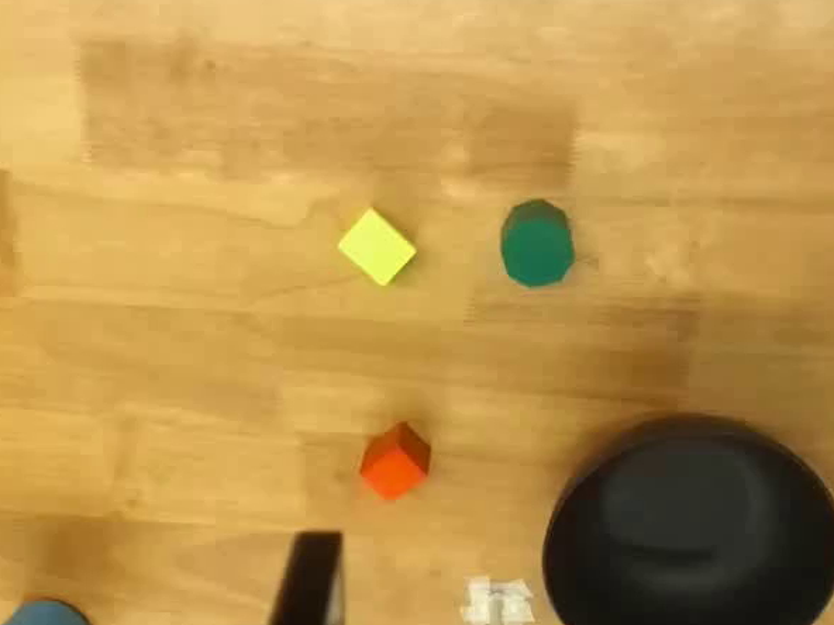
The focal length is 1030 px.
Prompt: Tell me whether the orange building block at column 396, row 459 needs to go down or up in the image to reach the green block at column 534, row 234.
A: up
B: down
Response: A: up

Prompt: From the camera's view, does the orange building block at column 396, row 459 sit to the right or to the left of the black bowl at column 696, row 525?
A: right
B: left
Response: B: left

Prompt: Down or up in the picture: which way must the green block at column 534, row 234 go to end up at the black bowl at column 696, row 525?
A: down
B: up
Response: A: down

